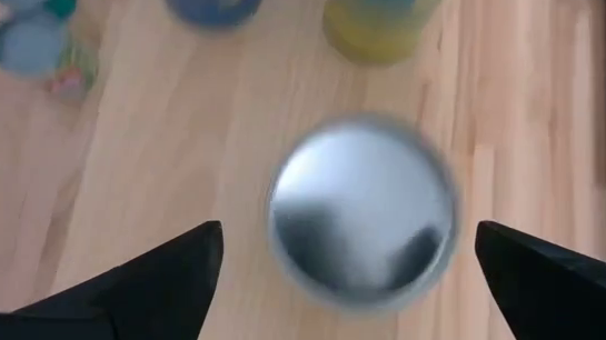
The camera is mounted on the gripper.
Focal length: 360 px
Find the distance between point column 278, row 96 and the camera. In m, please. About 0.233 m.
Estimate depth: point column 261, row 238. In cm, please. About 21.5 cm.
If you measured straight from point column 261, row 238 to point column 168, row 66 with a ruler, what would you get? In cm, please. About 12.5 cm.
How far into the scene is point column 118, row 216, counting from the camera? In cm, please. About 21.5 cm.
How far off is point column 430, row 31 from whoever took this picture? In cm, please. About 41.1 cm.
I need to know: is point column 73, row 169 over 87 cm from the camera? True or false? False.
